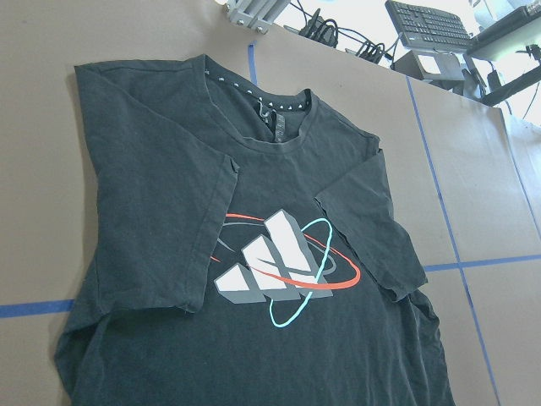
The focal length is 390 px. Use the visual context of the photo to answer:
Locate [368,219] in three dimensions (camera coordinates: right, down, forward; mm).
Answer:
(147, 21, 591)

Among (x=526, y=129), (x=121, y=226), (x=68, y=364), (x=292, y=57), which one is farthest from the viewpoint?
(x=526, y=129)

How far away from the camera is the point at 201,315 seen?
0.40 meters

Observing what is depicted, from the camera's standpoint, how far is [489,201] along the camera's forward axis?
864mm

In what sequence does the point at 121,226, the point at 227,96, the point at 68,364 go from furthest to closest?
the point at 227,96 → the point at 121,226 → the point at 68,364

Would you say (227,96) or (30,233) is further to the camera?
(227,96)

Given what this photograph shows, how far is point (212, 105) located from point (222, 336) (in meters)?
0.28

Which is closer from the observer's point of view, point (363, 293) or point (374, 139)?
point (363, 293)

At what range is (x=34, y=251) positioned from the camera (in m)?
0.34

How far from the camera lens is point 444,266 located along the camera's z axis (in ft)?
2.25

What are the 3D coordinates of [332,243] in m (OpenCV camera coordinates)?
(0.085, 0.052, 0.542)

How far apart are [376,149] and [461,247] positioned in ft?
0.87

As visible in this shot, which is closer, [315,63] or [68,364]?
[68,364]

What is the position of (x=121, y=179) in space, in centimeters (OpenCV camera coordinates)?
(-15.2, -2.6, 39.9)

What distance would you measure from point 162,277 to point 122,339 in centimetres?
6.4

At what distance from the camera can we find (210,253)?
43.2 centimetres

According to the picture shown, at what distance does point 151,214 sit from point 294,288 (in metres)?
0.20

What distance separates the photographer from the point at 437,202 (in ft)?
2.43

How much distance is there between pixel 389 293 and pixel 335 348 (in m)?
0.13

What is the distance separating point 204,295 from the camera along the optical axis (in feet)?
1.36

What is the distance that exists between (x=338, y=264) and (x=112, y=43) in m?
0.39

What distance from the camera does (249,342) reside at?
42.6 centimetres

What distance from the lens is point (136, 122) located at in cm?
43.1
